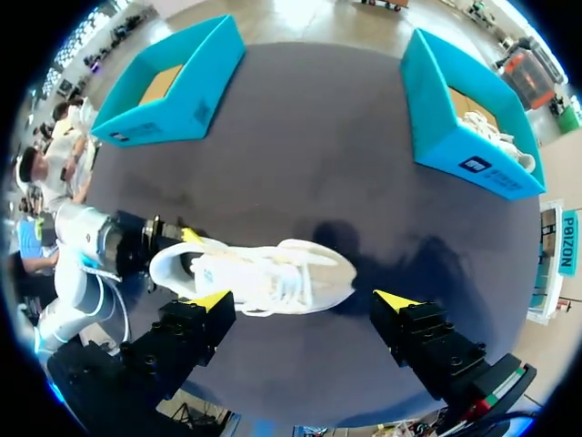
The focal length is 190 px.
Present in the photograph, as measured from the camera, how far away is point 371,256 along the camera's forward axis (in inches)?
11.56

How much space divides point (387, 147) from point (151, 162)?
510 millimetres

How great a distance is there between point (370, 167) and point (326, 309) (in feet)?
0.821

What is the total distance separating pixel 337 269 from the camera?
0.762 ft

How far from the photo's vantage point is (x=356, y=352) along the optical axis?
11.09 inches

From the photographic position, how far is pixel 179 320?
63 mm

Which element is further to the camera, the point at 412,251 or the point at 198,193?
the point at 198,193

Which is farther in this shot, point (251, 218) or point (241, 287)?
point (251, 218)

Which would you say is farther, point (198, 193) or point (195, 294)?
point (198, 193)

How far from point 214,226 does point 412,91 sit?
18.46 inches

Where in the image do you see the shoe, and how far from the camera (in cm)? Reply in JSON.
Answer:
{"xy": [265, 274], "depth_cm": 20.2}

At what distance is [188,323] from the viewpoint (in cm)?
6.3

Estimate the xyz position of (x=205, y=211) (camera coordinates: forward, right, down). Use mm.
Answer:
(311, -176, -22)

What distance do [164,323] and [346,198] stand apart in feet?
0.944

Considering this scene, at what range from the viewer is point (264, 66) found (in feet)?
1.085

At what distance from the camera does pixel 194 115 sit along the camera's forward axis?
263 mm

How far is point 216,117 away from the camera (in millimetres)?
324

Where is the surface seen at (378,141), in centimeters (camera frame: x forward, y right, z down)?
(30.5, 13.5, -14.9)
